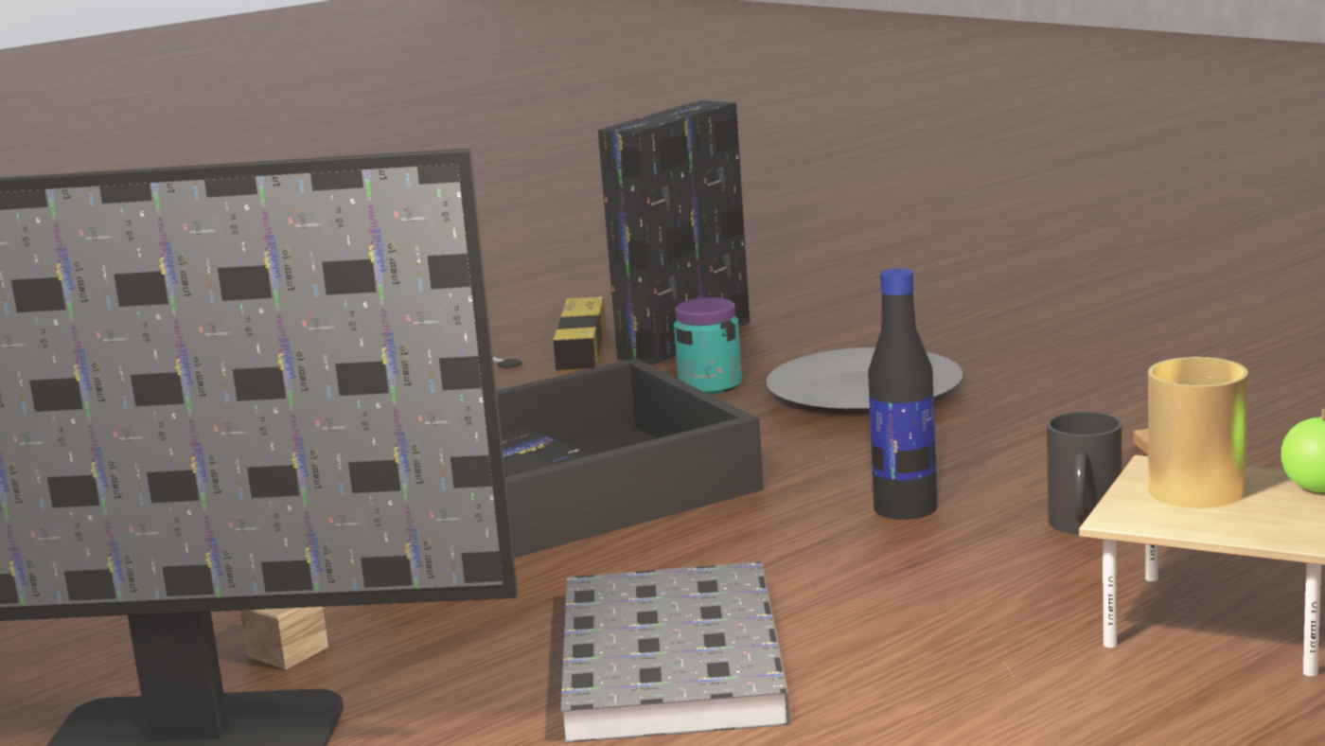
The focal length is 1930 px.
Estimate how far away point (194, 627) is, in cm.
143.6
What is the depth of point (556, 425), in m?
2.056
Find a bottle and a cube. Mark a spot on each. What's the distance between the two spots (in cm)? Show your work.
Bottle: pixel (901, 408), depth ≈ 176.9 cm
Cube: pixel (284, 634), depth ≈ 158.4 cm
Gap across the image ≈ 56.1 cm
Depth gap = 176.9 - 158.4 = 18.5 cm
Total distance = √(gap across the image² + depth gap²) = √(56.1² + 18.5²) = 59.1 cm
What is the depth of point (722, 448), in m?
1.866
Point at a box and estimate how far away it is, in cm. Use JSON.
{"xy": [672, 221], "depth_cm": 231.2}
